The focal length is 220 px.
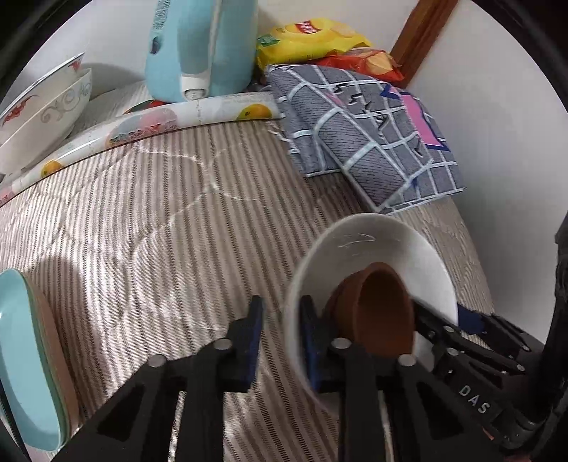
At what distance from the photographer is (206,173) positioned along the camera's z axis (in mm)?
176

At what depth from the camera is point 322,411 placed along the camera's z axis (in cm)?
12.1

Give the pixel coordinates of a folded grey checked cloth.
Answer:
(373, 135)

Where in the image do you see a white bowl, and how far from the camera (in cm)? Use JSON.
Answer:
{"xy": [373, 245], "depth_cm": 13.9}

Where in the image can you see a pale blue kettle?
(202, 46)

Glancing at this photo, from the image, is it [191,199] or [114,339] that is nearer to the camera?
[114,339]

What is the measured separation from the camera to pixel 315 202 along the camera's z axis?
18.9 centimetres

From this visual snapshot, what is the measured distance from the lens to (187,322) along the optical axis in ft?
0.420

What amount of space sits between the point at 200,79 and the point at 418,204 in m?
0.291

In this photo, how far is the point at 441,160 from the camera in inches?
9.12

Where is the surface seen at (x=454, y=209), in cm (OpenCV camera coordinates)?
(27.6, -6.0, 26.1)

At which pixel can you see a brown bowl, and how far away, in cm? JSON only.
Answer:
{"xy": [380, 313], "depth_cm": 12.9}

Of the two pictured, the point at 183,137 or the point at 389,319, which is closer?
the point at 389,319

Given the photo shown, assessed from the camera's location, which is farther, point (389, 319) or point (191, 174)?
point (191, 174)

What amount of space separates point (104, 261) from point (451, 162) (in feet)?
1.393

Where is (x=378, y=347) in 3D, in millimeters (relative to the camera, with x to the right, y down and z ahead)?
(64, 65, 121)

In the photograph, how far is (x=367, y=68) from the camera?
207 mm

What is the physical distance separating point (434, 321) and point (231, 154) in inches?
8.53

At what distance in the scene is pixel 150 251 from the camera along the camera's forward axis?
0.139 meters

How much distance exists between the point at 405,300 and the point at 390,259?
33 millimetres

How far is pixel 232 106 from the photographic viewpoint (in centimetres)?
18.6
